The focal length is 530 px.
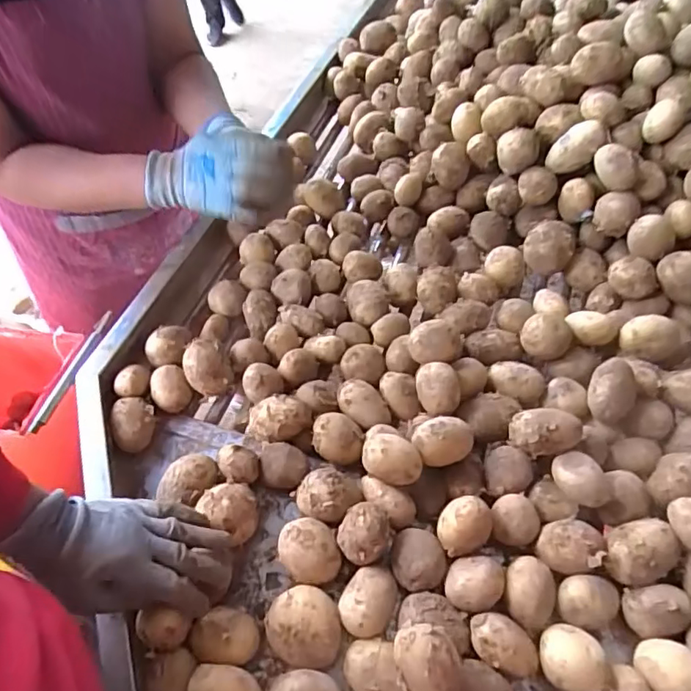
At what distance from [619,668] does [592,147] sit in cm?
60.4

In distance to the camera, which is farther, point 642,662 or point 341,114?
point 341,114

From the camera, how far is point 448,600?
489 mm

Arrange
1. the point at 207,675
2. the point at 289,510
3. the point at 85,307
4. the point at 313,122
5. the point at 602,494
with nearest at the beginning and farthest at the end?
the point at 207,675 < the point at 602,494 < the point at 289,510 < the point at 85,307 < the point at 313,122

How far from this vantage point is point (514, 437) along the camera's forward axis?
557 mm

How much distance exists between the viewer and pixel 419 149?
0.845m

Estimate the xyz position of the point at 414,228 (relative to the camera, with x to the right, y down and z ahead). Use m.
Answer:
(0.105, -0.177, 0.807)

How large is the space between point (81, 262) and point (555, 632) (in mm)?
812

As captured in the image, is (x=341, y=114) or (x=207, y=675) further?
(x=341, y=114)

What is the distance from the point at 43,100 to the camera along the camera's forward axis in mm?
662

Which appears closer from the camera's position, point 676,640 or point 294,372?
point 676,640

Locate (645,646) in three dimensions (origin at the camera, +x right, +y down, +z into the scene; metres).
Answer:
(0.266, 0.267, 0.471)

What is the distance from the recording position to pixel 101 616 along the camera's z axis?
46.7 cm

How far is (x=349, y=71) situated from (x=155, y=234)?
0.468 meters

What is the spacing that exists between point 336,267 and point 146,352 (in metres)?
0.276

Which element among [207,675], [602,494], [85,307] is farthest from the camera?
[85,307]

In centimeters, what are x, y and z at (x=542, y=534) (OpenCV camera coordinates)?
(19.1, 18.4, 51.7)

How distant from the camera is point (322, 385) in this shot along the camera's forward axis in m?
0.635

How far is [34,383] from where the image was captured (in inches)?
44.98

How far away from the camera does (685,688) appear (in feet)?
1.466

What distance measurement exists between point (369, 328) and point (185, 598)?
370mm

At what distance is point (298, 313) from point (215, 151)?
217 mm

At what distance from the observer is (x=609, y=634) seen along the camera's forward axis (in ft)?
1.629
